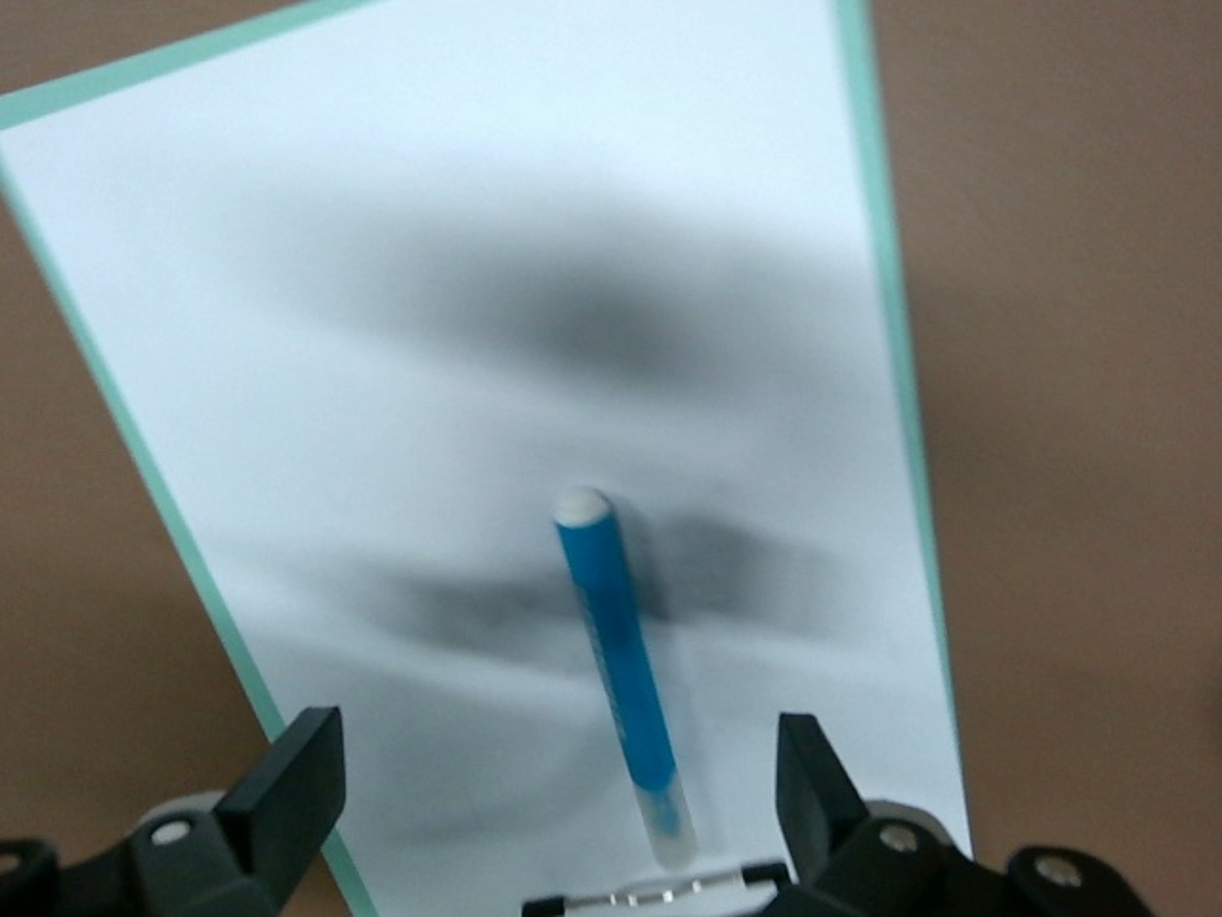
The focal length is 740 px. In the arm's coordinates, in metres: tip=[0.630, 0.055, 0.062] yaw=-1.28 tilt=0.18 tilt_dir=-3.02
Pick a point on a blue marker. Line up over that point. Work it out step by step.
Blue marker: pixel (615, 652)
Spot straight below the gripper: (582, 610)
Error right in the picture ≈ 0.011 m
Error up in the picture ≈ -0.014 m
Picture right, in the arm's axes = (cos(yaw), sin(yaw)) = (cos(-1.28), sin(-1.28)) = (0.287, -0.958)
Picture up, in the arm's axes = (-sin(yaw), cos(yaw)) = (0.958, 0.287)
Move = error right * picture right + error up * picture up = 0.011 * (0.287, -0.958) + (-0.014) * (0.958, 0.287) = (-0.010, -0.015) m
Goal = tip + move = (0.630, 0.055) + (-0.010, -0.015) = (0.620, 0.040) m
Length of the move = sqrt((-0.010)^2 + (-0.015)^2) = 0.018 m
Lined up to begin with (within 0.02 m)? 0.018 < 0.02, so yes
